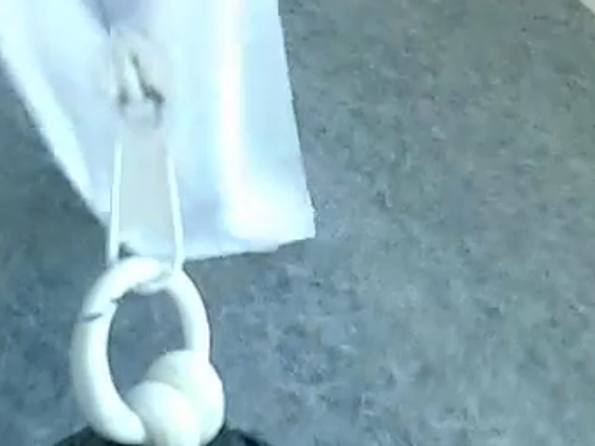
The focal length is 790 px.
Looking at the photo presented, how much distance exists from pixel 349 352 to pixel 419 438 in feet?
0.118

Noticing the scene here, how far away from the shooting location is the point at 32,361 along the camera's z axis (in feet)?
0.728

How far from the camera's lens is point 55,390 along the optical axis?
21.9 cm

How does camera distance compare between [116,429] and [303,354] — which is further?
[303,354]

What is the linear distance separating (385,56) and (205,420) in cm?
29.0

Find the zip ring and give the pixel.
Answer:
(142, 334)

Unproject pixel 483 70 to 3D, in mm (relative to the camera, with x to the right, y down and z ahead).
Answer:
(88, -72, 399)

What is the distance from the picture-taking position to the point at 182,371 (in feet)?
0.373

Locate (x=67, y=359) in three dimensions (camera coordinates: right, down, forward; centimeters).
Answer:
(-6.8, 4.0, 22.6)

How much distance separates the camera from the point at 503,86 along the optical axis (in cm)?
39.8

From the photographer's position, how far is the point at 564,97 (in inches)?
16.22

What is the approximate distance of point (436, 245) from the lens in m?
0.316

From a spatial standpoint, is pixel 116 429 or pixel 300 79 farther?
pixel 300 79

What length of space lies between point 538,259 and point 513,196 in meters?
0.033

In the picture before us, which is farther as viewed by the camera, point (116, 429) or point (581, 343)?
point (581, 343)

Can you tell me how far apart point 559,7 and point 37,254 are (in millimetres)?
335

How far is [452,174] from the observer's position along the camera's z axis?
1.134 feet

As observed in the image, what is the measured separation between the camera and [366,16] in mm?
390
